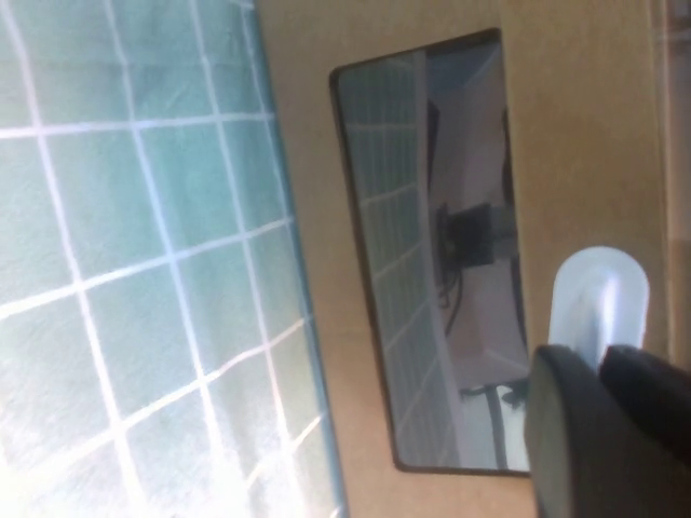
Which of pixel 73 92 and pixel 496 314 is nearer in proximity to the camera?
pixel 73 92

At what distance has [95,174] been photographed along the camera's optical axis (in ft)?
0.707

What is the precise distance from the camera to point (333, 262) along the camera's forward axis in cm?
29.8

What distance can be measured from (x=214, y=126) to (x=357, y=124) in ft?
0.196

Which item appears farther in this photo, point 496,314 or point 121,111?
point 496,314

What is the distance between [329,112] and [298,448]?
15.0 cm

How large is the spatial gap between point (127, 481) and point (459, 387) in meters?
0.139

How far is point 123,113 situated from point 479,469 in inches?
8.01

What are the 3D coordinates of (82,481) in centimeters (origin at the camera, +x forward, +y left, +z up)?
(20.0, 7.7, -6.6)

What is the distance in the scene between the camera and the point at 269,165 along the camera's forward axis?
0.295 meters

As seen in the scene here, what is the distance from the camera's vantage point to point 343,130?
28.0 centimetres

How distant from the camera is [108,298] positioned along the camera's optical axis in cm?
21.5

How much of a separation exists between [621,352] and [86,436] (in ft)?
0.528

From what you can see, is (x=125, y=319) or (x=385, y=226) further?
(x=385, y=226)

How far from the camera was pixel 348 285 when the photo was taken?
0.296 meters

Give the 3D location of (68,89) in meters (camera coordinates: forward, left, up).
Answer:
(0.210, 0.086, 0.057)

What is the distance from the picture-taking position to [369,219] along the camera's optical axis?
28.4 centimetres

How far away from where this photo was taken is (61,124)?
0.207 metres

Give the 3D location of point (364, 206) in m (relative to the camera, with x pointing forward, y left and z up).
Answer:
(0.284, -0.012, 0.026)

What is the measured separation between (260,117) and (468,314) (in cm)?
12.6

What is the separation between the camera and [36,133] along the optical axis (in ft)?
0.652
